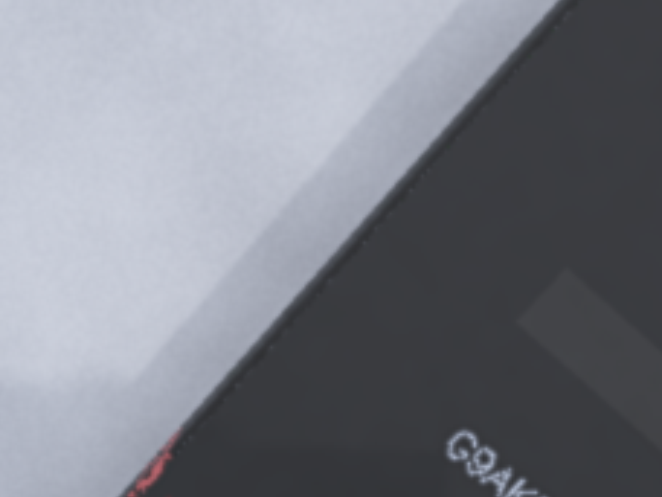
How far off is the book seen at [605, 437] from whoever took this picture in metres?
0.150 metres

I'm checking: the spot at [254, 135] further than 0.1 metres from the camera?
Yes

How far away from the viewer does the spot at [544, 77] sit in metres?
0.144 metres

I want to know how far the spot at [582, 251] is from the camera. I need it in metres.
0.147 metres

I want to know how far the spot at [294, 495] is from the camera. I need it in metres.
0.154 metres

